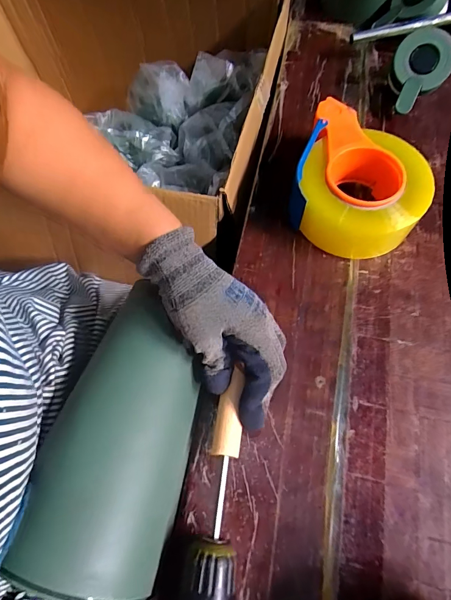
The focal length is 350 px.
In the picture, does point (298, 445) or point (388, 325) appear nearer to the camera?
point (298, 445)

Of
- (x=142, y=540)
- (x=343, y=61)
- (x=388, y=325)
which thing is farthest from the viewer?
(x=343, y=61)

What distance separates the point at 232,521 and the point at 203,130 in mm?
511

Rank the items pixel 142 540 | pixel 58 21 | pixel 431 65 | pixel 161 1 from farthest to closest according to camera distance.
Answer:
pixel 58 21 > pixel 161 1 > pixel 431 65 > pixel 142 540

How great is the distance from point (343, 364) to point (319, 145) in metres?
0.23

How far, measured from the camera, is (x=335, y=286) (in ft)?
1.24

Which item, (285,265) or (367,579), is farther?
(285,265)

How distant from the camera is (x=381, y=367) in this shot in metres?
0.34

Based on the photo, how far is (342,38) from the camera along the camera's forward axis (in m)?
0.55

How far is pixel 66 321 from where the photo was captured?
38.9cm

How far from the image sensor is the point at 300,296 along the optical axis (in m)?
0.38

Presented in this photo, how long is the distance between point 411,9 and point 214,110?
31.0cm

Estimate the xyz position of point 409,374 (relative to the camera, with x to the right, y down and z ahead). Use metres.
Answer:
(0.176, 0.071, 0.339)

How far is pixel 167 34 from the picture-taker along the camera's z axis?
786 millimetres

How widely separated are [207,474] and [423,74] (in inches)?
20.89

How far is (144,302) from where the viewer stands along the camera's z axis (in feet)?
1.07

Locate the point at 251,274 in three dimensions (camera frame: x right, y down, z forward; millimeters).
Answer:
(28, -28, 387)

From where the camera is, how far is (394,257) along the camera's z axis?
391 millimetres

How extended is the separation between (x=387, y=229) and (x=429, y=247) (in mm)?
85

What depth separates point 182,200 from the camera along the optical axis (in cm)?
41.5

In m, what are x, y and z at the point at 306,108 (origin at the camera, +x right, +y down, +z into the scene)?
(0.112, -0.264, 0.487)

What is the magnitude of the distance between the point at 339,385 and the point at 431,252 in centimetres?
18.8

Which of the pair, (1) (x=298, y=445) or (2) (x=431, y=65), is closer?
(1) (x=298, y=445)
